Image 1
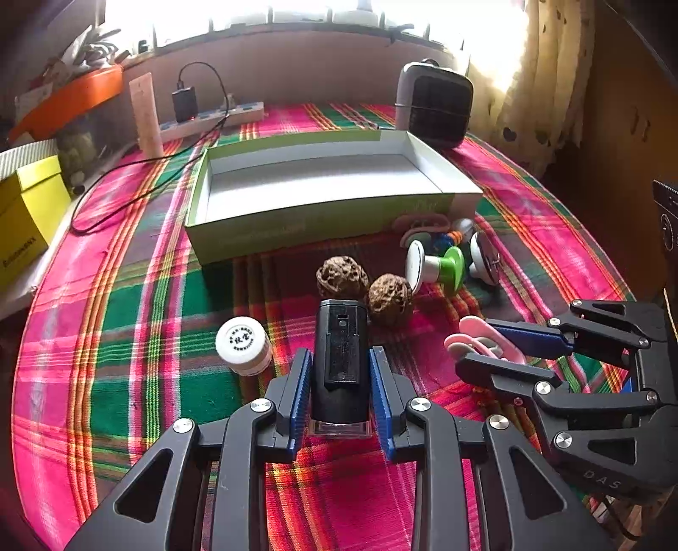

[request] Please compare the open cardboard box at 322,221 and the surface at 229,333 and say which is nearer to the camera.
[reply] The surface at 229,333.
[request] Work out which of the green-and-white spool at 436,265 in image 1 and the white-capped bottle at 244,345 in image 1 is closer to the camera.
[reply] The white-capped bottle.
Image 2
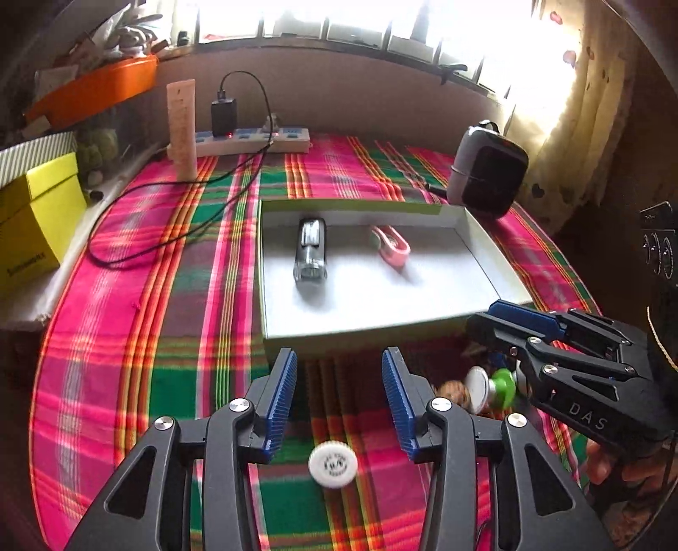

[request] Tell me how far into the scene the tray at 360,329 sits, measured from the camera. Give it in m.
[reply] 0.153 m.
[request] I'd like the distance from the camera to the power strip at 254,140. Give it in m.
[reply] 0.362 m.
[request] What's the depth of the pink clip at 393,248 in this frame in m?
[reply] 0.234 m.
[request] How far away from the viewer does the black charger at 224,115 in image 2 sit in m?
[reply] 0.332 m.
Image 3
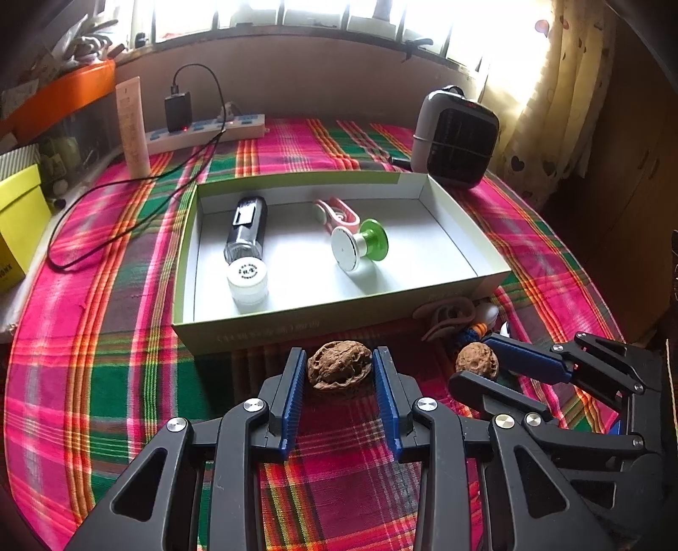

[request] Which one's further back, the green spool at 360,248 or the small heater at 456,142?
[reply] The small heater.
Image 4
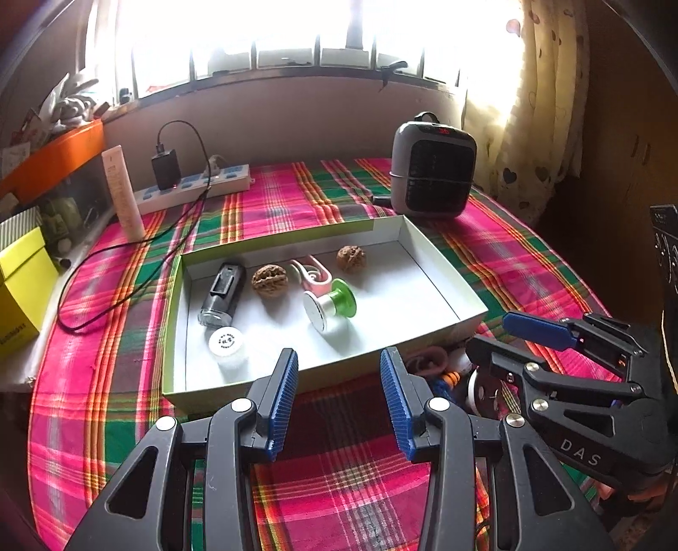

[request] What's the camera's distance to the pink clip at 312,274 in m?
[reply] 0.235 m.
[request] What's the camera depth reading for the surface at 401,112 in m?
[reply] 0.535 m.
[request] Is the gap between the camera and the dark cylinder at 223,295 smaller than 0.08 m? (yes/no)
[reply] No.
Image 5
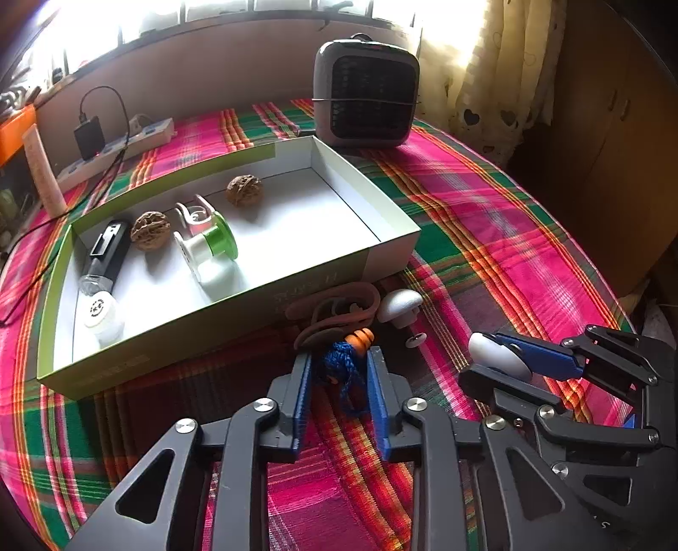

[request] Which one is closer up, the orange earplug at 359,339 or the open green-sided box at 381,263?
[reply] The orange earplug.
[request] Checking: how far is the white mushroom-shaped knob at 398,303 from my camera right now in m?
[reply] 0.125 m.
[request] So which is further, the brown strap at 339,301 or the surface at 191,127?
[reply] The surface at 191,127.
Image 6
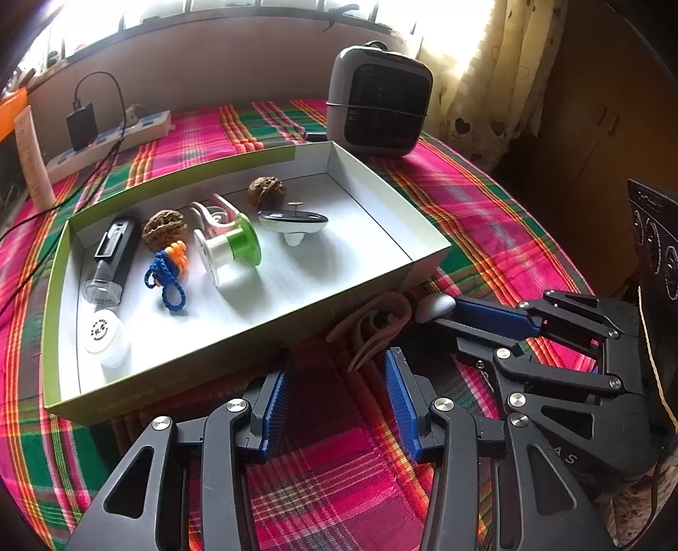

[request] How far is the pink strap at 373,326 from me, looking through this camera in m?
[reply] 0.139 m.
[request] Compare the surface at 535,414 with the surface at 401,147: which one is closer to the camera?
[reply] The surface at 535,414.
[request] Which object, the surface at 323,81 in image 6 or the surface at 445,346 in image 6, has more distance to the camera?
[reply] The surface at 323,81 in image 6.
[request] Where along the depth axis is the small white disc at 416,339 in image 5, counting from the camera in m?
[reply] 0.130 m.
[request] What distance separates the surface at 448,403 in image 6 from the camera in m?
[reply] 0.075 m.
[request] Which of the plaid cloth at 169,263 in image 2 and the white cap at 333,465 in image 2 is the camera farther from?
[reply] The plaid cloth.
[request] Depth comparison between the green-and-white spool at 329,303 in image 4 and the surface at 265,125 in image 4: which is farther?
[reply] The surface at 265,125 in image 4.
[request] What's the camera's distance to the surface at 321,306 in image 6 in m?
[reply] 0.113 m.
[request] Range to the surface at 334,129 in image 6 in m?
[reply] 0.246 m.
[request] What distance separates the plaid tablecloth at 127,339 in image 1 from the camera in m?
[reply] 0.129 m.
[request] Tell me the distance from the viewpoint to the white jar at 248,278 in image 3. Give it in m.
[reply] 0.157 m.
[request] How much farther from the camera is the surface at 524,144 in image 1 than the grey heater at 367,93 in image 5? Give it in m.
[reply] 0.371 m.
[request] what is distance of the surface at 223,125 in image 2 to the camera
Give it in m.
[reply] 0.347 m.
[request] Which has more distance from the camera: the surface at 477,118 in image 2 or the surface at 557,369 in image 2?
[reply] The surface at 477,118 in image 2.
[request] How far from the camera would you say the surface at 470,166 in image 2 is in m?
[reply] 0.292 m.
